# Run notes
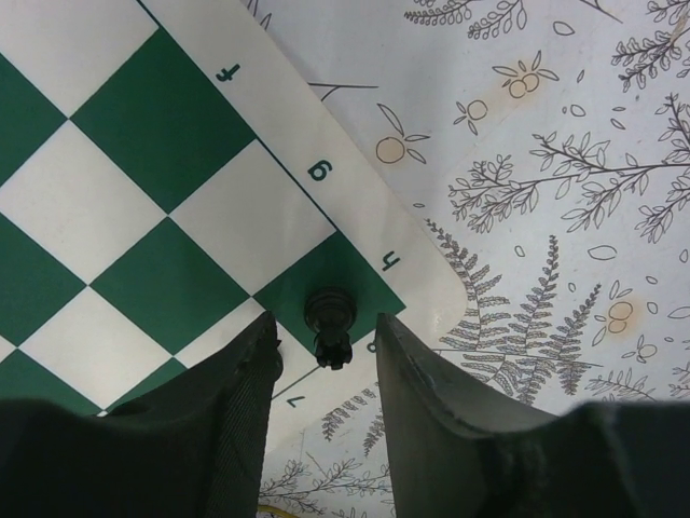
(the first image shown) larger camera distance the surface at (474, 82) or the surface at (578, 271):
surface at (578, 271)
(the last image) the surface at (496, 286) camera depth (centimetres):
16.4
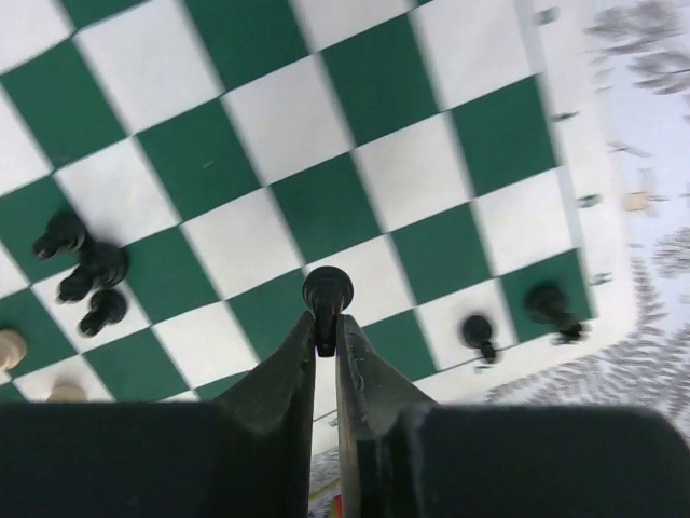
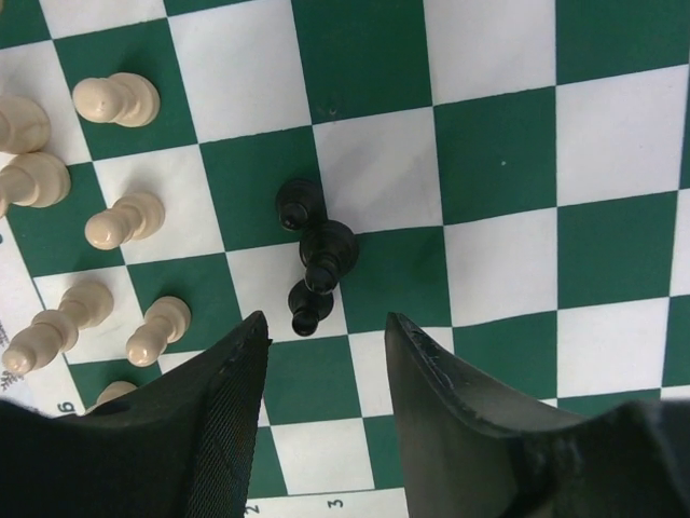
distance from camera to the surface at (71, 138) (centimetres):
14.8
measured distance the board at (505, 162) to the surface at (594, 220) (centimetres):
3.6
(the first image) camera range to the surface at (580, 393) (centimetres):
18.7
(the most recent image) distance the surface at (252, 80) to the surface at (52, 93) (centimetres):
6.5
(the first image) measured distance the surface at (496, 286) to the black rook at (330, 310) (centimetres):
5.9
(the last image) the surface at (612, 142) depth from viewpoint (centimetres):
14.4
